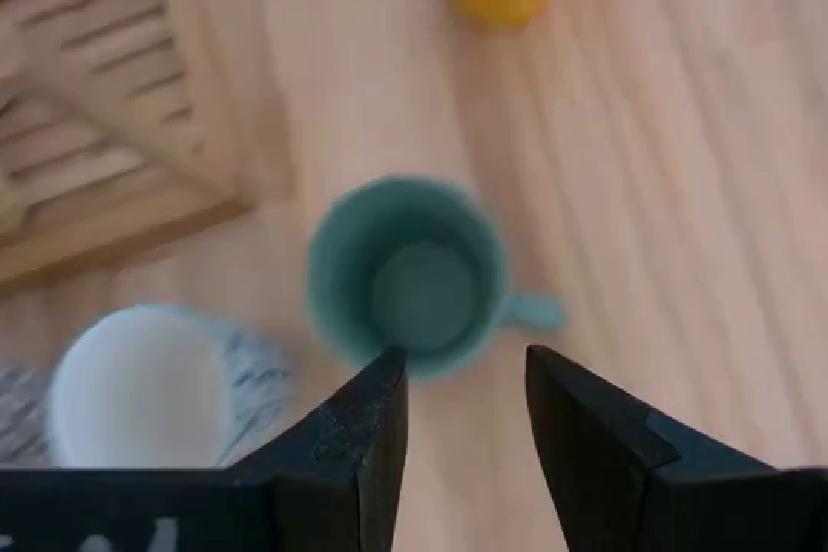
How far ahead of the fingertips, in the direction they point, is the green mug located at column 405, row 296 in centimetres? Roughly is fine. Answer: 18cm
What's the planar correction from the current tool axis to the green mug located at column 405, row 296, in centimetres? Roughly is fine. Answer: left: 2cm and down: 6cm
